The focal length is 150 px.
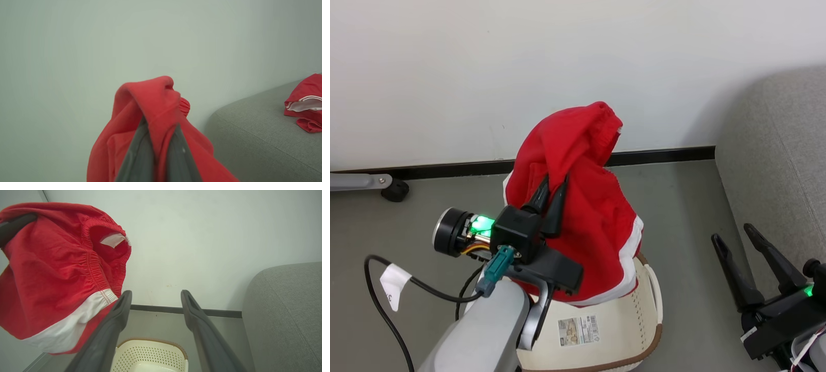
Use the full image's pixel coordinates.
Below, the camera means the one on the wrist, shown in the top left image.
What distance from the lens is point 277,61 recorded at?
832 millimetres

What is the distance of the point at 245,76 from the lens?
774mm

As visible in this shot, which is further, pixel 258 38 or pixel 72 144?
pixel 258 38

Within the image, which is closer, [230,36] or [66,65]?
[66,65]

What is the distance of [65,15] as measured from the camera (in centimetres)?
43.6

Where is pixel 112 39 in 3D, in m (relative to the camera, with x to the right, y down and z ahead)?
(-0.161, -0.172, 0.504)

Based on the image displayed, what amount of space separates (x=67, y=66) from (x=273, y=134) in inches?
27.16

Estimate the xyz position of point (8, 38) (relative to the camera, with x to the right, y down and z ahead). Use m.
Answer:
(-0.428, -0.147, 0.396)

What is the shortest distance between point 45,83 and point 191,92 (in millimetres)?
551

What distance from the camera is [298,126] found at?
0.46 meters

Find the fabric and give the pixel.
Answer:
(151, 98)

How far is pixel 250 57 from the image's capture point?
2.452 feet

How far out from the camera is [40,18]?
415 mm

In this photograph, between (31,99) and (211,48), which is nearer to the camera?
(31,99)

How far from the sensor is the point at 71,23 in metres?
0.45

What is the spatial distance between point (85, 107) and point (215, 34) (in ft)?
1.94

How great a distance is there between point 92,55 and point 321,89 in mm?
745

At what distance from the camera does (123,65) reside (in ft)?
1.77
